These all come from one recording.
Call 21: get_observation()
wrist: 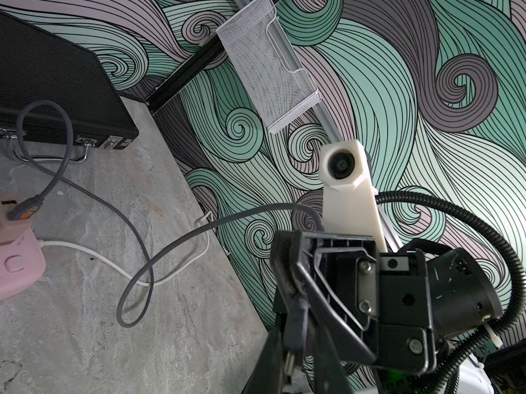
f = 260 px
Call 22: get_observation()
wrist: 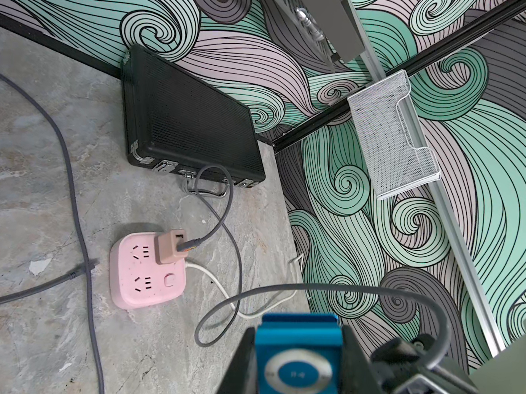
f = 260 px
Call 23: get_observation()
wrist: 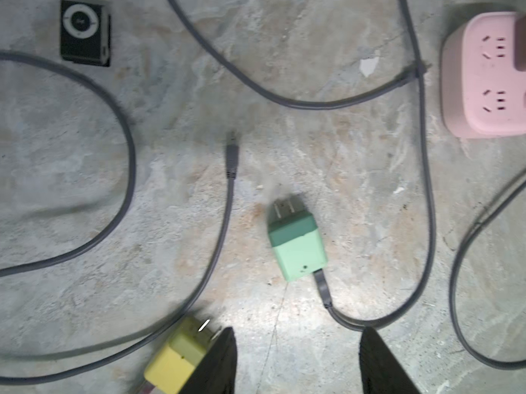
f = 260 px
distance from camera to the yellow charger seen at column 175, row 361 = 21.6 cm
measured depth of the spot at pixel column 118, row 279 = 23.9 cm
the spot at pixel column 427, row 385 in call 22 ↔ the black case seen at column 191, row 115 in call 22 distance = 51.8 cm
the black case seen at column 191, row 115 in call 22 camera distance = 51.9 cm
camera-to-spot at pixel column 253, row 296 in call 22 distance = 57.0 cm
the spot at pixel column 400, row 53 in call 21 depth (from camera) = 58.2 cm
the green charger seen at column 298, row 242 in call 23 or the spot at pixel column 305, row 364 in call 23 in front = the green charger seen at column 298, row 242 in call 23
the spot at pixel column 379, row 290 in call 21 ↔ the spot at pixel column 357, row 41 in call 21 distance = 65.5 cm
